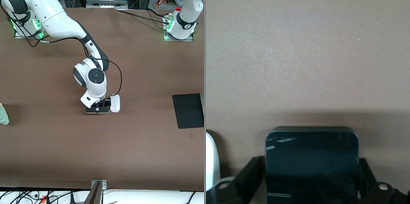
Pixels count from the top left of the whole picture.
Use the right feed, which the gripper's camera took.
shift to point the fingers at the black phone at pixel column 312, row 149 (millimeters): right 3, up 26
